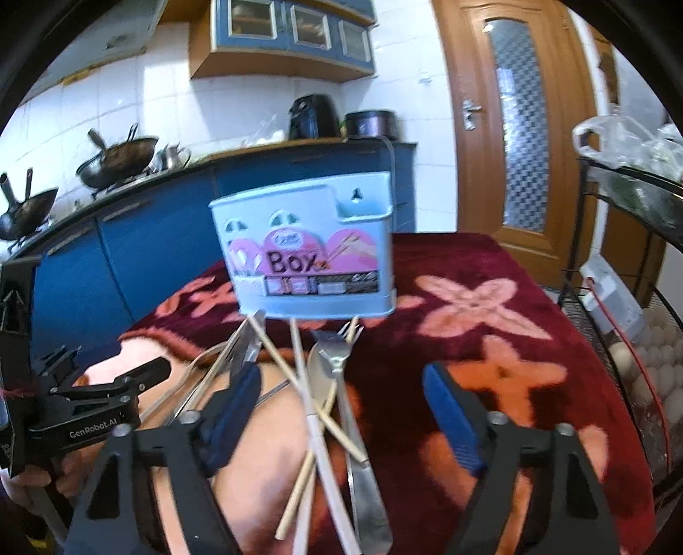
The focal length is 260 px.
The distance between the camera and pixel column 211, row 316 comes out to 31.5 centimetres.
Depth comparison of the white handle located at column 318, row 431 and the metal fork located at column 340, row 348: the farther is the metal fork.
Looking at the wooden door located at column 521, row 124 and the spoon located at column 320, row 376, the one further back is the wooden door.
Seen from the camera, of pixel column 447, row 458 and pixel column 339, row 73 the further one is pixel column 339, row 73.
The picture puts pixel column 460, row 489 at a depth of 10.1 centimetres.
Looking at pixel column 488, row 132 and pixel column 370, row 74, the one further back is pixel column 370, row 74.
